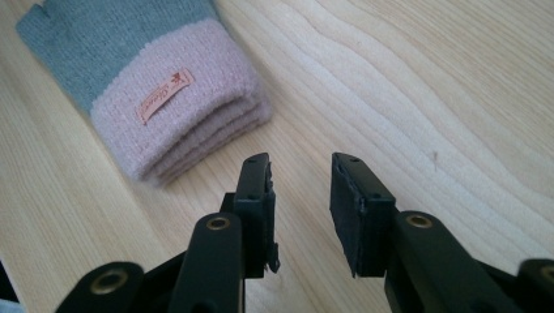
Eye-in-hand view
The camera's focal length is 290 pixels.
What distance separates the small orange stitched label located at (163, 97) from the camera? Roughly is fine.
~13 cm
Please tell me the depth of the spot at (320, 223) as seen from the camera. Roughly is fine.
~14 cm
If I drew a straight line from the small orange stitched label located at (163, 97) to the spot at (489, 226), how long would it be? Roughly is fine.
~16 cm
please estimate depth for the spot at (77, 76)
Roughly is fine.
~17 cm
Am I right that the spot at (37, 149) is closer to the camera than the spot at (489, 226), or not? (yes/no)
no
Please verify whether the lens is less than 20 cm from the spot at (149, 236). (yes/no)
yes
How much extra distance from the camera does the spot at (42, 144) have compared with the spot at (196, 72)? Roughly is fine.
~5 cm
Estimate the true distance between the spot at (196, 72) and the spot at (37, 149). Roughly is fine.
~13 cm
